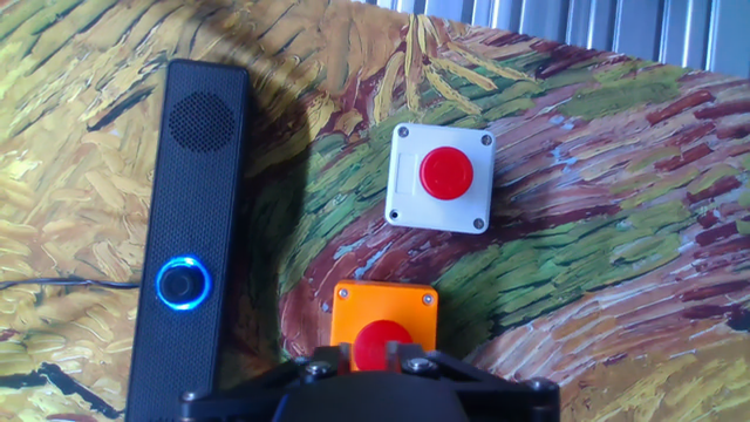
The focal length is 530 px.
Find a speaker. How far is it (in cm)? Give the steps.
Location: (199, 154)
Opposite edges: (147, 239), (230, 249)
Size in pixels = sqrt((230 - 147)^2 + (249 - 239)^2) = 84 px
Physical size ≈ 5.7 cm
Distance from the camera = focal length * physical size / size in pixels = 530 * 5.7 / 84 = 36.0 cm
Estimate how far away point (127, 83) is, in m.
0.430
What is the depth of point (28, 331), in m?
0.415
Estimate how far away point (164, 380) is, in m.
0.367
